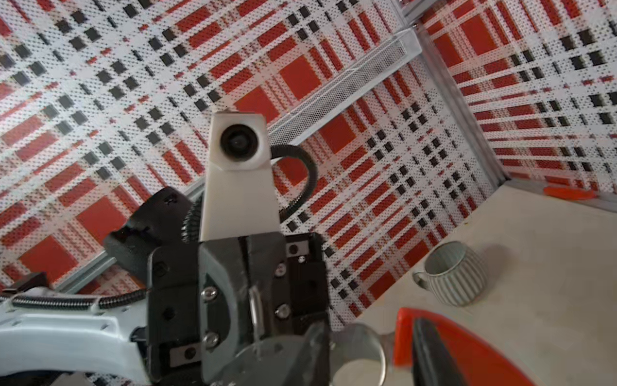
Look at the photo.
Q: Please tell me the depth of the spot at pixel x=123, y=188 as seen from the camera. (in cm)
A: ~73.7 centimeters
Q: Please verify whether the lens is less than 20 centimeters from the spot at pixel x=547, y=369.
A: no
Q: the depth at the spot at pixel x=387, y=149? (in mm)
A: ~772 millimeters
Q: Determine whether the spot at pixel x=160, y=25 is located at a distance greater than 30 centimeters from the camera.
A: yes
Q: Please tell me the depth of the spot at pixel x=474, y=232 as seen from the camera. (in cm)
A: ~68.0 centimeters
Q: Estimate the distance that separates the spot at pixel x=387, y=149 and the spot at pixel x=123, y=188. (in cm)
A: ~56.3 centimeters
